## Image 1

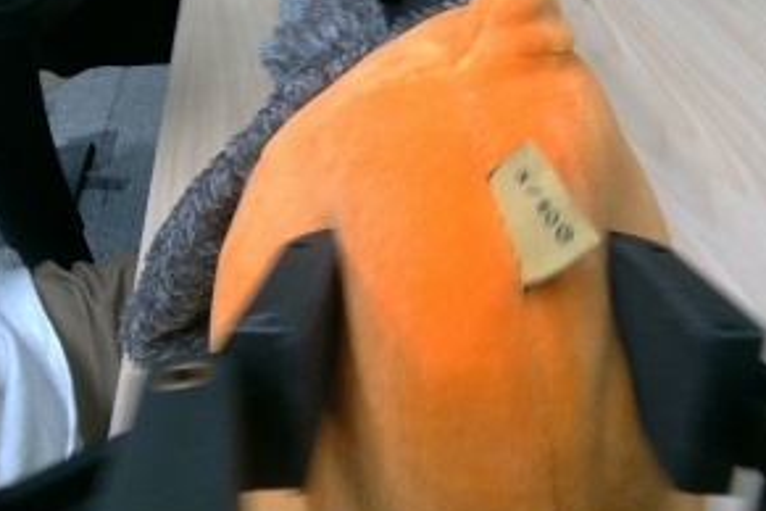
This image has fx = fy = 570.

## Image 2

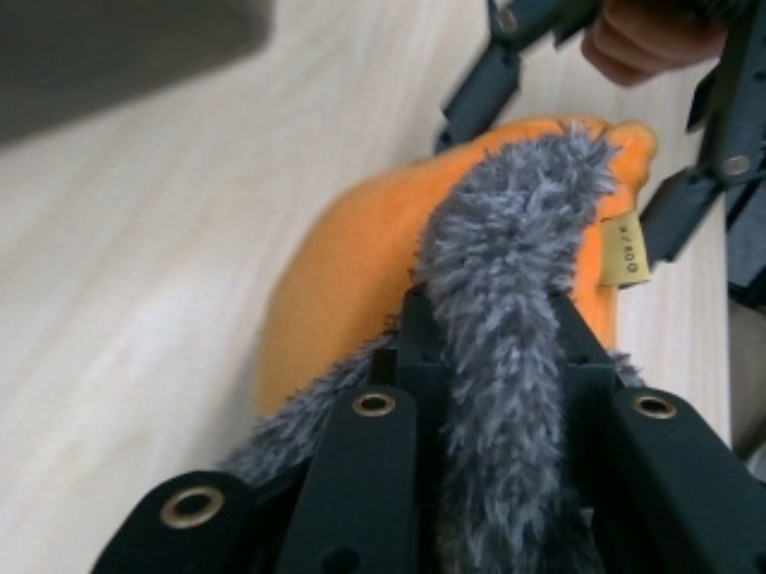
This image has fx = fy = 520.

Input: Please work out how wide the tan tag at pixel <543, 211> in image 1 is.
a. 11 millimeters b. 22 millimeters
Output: a. 11 millimeters
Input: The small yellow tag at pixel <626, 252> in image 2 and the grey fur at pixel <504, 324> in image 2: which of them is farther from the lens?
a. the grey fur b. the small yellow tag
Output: b. the small yellow tag
